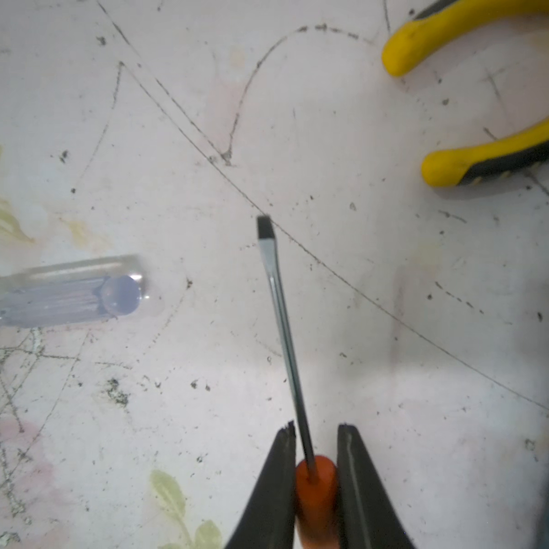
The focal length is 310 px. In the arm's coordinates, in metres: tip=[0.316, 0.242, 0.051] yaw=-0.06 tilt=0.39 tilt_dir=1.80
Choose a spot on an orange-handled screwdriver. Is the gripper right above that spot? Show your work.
Orange-handled screwdriver: pixel (314, 480)
Spot straight below the gripper: (325, 388)
Gap right in the picture ~ 0.003 m
Gap up in the picture ~ 0.008 m (measured in the arm's xy plane; from this camera angle, the point appears below the landing spot)
Picture right, in the arm's axes = (cos(yaw), sin(yaw)) = (cos(-0.06), sin(-0.06)) = (0.998, -0.060)
Picture up, in the arm's axes = (-sin(yaw), cos(yaw)) = (0.060, 0.998)
Move = gap right * picture right + gap up * picture up = 0.003 * (0.998, -0.060) + 0.008 * (0.060, 0.998) = (0.003, 0.008) m
Target = tip + move = (0.316, 0.242) + (0.003, 0.008) = (0.319, 0.250) m
Distance to move = sqrt(0.003**2 + 0.008**2) = 0.009 m
Lined up (within 0.02 m)? 0.009 < 0.02, so yes
